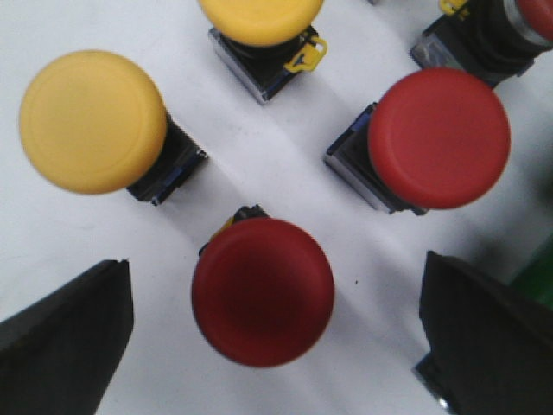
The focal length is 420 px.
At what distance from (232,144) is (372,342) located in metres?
0.11

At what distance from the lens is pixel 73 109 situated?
4.36 inches

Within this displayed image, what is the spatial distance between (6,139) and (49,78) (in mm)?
92

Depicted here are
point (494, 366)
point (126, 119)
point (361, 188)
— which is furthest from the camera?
point (361, 188)

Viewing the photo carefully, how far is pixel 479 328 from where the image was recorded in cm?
8.2

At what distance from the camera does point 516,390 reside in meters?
0.07

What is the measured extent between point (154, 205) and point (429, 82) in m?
0.12

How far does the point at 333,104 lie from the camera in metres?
0.19

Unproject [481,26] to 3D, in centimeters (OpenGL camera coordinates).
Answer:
(7.0, 5.5, -14.6)

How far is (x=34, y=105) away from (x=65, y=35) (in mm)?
92

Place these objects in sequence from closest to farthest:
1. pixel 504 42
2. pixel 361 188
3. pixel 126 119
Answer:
pixel 126 119 < pixel 504 42 < pixel 361 188

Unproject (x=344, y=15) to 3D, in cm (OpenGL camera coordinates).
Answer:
(3.0, 7.8, -19.1)

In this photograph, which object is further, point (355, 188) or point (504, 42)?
point (355, 188)

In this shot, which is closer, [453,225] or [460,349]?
[460,349]

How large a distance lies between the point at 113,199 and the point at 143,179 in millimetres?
45

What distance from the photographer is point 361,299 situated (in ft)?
0.61

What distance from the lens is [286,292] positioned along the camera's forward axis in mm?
110

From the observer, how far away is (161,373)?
7.12 inches

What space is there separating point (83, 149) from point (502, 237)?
0.17 m

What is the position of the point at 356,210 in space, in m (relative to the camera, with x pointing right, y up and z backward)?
(0.035, -0.010, -0.187)

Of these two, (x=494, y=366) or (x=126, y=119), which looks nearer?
(x=494, y=366)

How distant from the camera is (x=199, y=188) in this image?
18.5cm

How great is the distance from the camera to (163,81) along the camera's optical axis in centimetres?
18.7
